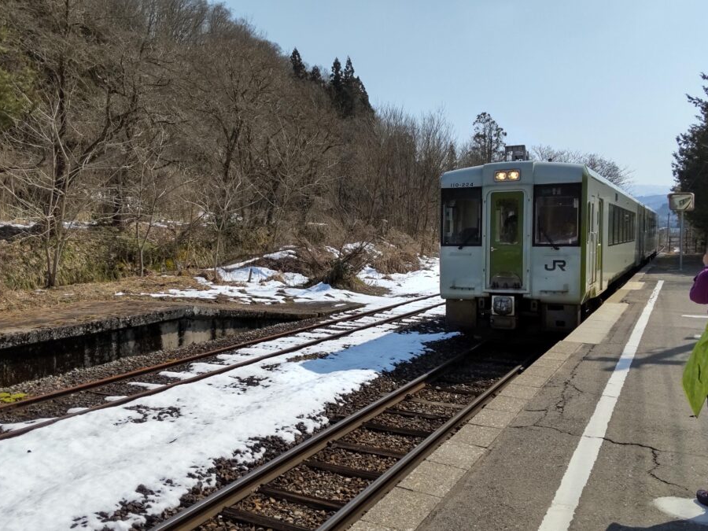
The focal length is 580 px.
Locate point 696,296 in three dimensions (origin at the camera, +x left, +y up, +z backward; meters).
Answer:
(-1.91, -0.18, -3.32)

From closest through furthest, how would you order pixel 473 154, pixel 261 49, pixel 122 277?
pixel 122 277 → pixel 261 49 → pixel 473 154

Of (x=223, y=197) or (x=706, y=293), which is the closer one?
(x=706, y=293)

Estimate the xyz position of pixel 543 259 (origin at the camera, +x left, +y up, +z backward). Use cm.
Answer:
(-309, 9, -962)

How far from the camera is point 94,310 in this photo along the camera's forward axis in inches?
491

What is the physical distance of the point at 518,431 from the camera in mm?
5084

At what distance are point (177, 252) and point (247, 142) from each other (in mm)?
6826

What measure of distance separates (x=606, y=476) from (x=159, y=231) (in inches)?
772

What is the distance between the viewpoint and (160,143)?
20.1 metres

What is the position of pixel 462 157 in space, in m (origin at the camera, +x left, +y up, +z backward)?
(-9.01, 8.94, -48.70)

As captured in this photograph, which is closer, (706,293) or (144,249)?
(706,293)

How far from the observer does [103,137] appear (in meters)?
18.2

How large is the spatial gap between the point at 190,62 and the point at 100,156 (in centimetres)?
786

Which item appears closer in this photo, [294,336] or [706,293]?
[706,293]

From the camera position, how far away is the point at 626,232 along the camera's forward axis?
1519cm

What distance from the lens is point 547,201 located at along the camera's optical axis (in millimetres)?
9638

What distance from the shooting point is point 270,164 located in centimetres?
2626

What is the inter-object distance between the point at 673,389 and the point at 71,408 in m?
6.77

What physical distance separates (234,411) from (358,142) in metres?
34.3

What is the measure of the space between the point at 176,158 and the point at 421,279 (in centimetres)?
1120

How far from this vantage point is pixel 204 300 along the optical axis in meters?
15.7

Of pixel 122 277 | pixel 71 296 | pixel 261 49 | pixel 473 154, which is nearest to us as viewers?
pixel 71 296

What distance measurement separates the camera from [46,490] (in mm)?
4392
